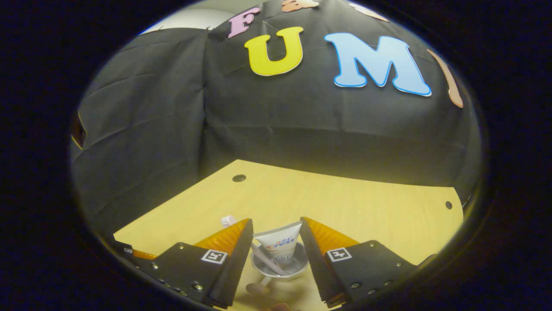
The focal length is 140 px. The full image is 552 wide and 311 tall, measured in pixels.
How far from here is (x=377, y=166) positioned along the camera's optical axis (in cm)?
39.3

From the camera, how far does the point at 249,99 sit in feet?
1.931

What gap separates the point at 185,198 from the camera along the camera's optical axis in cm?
39.3

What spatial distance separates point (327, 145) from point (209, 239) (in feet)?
1.563

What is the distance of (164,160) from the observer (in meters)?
0.626

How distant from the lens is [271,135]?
0.596m

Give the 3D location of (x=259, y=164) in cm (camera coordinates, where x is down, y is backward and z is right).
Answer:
(2.3, -63.6, -7.9)

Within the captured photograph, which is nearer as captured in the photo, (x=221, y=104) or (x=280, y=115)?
(x=280, y=115)

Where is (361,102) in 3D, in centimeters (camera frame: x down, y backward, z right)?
(-21.3, -35.5, 27.8)

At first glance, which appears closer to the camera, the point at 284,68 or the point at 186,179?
the point at 284,68

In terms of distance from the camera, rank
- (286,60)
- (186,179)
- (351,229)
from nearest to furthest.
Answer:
(351,229) < (286,60) < (186,179)

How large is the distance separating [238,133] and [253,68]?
1.293ft

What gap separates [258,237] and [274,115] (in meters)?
0.531

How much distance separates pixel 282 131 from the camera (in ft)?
1.831

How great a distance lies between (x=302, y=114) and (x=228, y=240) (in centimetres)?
50.0

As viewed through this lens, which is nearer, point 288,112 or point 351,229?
point 351,229

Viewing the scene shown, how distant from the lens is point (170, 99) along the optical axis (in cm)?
58.8

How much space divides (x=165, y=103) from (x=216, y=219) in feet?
2.625

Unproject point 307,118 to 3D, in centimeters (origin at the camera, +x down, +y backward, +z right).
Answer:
(-17.5, -48.4, 11.4)

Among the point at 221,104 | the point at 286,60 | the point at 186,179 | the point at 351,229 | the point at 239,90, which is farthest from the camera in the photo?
the point at 186,179

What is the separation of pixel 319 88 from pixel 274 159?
0.391 metres

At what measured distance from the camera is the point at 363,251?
0.183 ft

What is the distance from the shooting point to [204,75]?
706 mm
